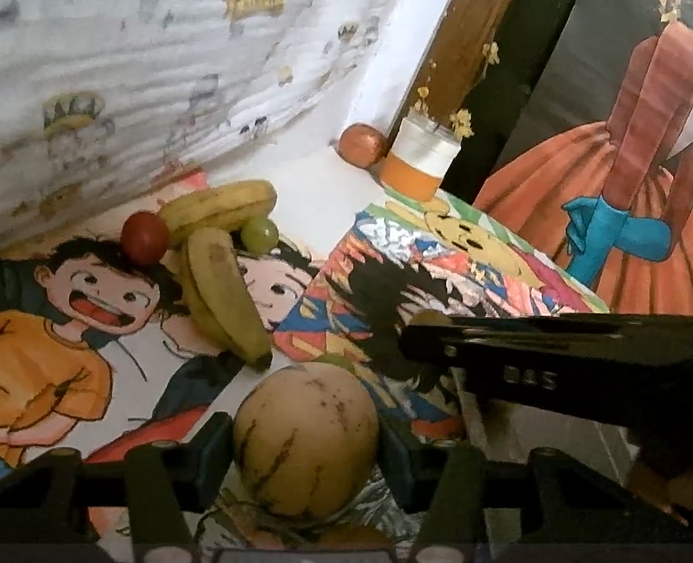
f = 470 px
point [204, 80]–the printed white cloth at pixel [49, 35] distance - 121 mm
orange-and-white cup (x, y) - [421, 160]
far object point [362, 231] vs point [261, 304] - Point [362, 231]
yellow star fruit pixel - Yellow star fruit not visible
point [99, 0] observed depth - 143 mm
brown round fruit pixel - [363, 144]
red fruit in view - Yes
